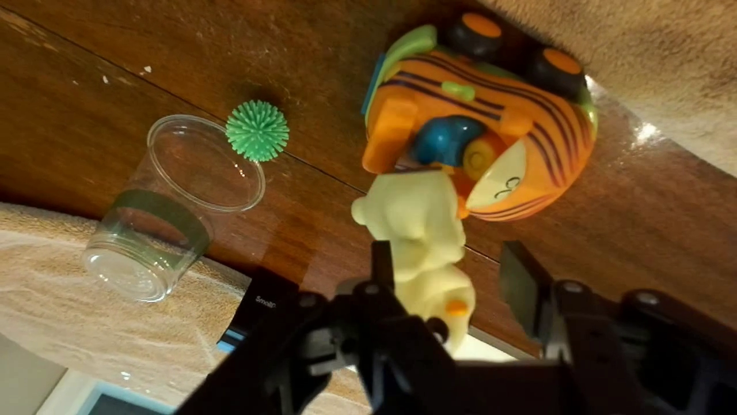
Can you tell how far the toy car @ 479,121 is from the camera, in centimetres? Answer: Approximately 20.2 centimetres
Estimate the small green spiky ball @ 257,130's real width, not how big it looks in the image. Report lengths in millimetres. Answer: Approximately 37 millimetres
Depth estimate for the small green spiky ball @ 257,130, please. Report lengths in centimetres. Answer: Approximately 26.2 centimetres
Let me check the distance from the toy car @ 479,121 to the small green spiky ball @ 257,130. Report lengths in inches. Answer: Approximately 5.4 inches
